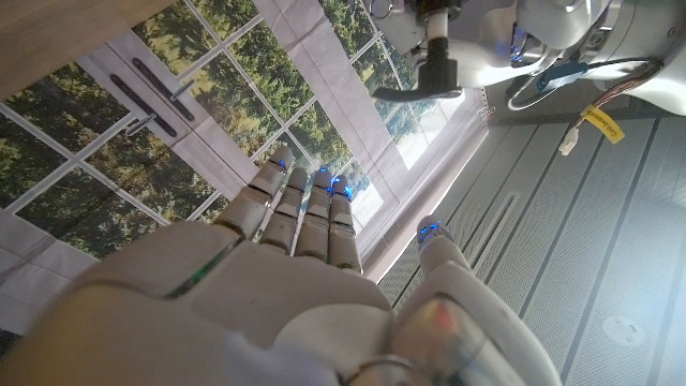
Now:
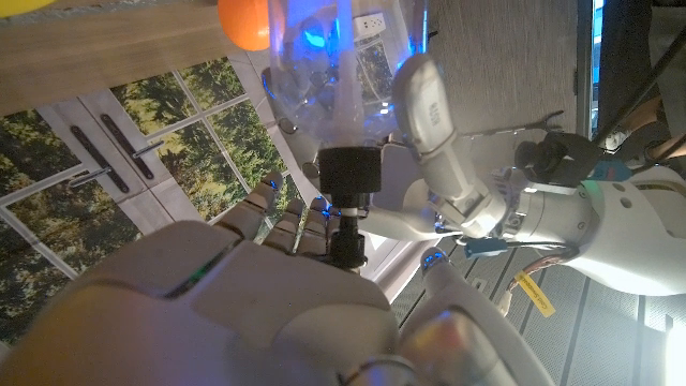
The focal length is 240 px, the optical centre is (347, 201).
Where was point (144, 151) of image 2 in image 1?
[179, 93]
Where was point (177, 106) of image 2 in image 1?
[197, 39]
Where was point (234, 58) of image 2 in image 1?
out of view
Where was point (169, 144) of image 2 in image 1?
[200, 82]
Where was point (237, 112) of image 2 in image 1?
[255, 37]
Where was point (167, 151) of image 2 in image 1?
[200, 90]
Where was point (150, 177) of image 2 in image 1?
[191, 118]
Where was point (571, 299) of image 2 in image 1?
[616, 198]
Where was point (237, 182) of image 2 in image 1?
[269, 115]
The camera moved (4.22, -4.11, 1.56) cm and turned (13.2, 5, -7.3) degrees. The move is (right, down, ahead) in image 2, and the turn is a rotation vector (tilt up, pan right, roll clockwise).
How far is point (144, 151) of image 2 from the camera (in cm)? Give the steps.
Match in image 1: (179, 93)
Lens distortion: small, but non-square pixels can throw off triangulation
Estimated depth ≈ 47.1 cm
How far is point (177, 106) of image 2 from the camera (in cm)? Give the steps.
Match in image 1: (197, 39)
Lens distortion: small, but non-square pixels can throw off triangulation
Estimated depth ≈ 49.9 cm
